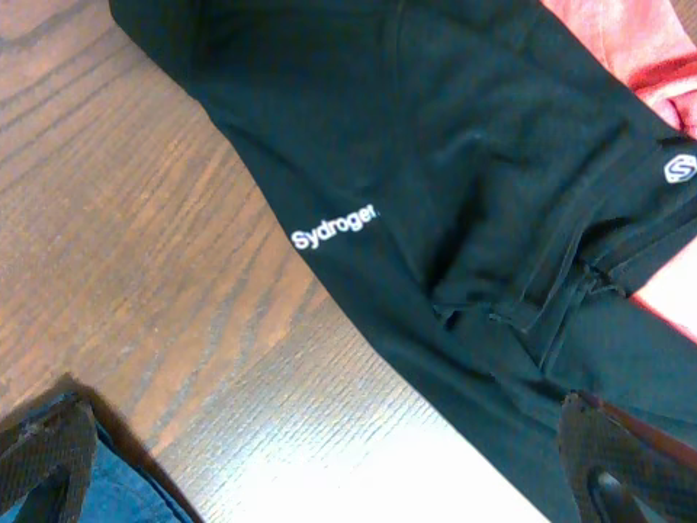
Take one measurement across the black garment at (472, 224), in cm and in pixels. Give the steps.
Actual span ≈ 22.2 cm
Edge pixels: (365, 334), (613, 80)
Apparent span = √((613 − 365)² + (334 − 80)²) = 355 px
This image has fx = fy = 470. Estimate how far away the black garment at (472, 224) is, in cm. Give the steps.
Distance = focal length × actual span / apparent span = 470 × 22.2 / 355 = 29.4 cm
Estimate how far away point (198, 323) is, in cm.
31.1
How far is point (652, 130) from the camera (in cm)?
29.1
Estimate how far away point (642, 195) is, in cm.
29.6
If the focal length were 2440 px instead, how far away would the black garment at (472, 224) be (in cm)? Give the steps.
Distance = focal length × actual span / apparent span = 2440 × 22.2 / 355 = 152.6 cm
